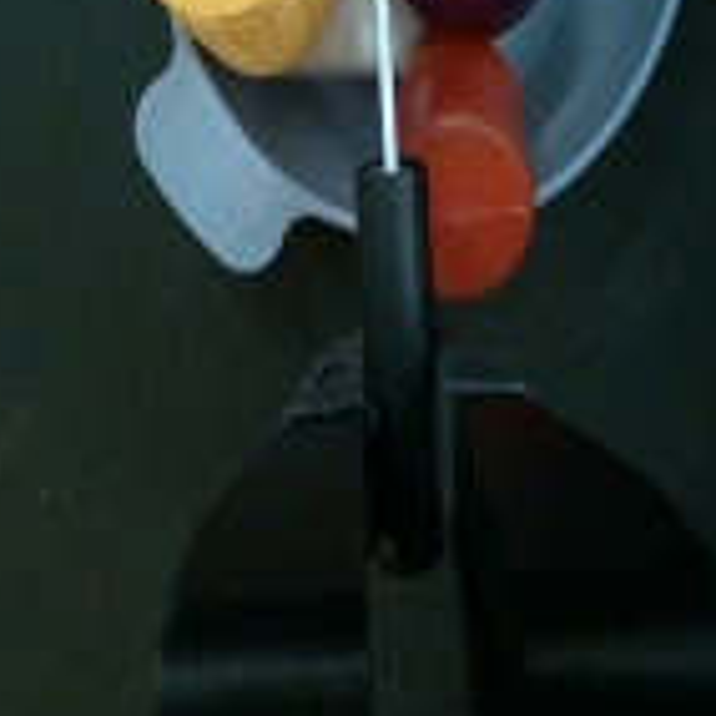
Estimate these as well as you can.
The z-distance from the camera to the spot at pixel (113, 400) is 22.2 centimetres.
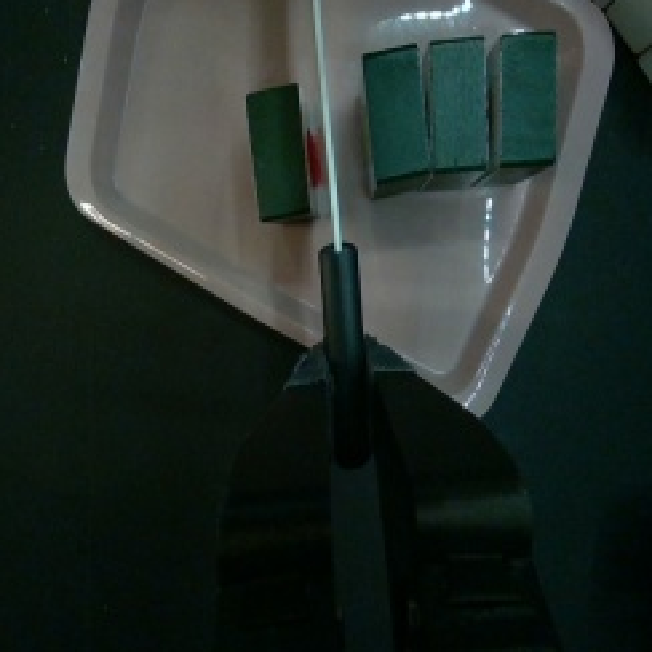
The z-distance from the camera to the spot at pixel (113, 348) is 19.3 centimetres.
